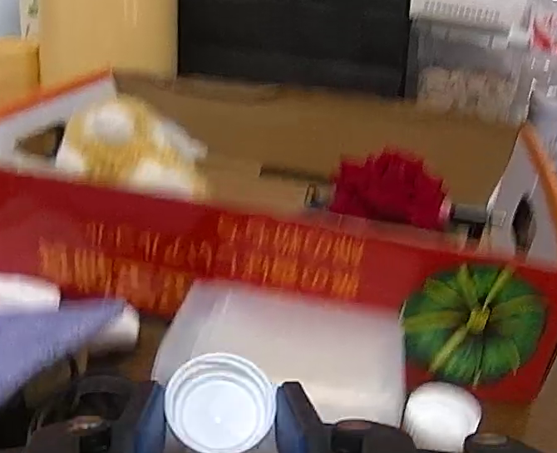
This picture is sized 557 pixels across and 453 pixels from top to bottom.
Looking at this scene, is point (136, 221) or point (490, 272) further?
point (136, 221)

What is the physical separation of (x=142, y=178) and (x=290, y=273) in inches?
4.27

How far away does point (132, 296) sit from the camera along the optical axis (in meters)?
0.275

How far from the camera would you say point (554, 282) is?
0.712 ft

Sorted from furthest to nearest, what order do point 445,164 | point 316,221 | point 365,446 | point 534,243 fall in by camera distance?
point 445,164 → point 534,243 → point 316,221 → point 365,446

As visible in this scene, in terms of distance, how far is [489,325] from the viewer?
23.1cm

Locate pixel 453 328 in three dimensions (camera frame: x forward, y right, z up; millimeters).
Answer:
(236, 70, -40)

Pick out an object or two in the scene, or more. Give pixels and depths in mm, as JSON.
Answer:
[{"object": "box", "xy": [219, 258], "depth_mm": 252}, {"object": "plastic container", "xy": [286, 350], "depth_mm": 209}]

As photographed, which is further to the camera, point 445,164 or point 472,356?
point 445,164

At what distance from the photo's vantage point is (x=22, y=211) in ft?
0.889

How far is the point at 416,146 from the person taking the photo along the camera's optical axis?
43.8 cm

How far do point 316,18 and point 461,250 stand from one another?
44.9 centimetres

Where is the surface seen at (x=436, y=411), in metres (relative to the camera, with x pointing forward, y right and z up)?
(0.228, 0.062, -0.071)

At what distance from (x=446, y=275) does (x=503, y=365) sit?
48 millimetres

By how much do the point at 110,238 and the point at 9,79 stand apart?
378 millimetres

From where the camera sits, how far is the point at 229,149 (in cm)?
47.8

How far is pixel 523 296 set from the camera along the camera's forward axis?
222mm

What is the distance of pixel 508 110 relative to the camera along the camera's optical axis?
0.580 meters
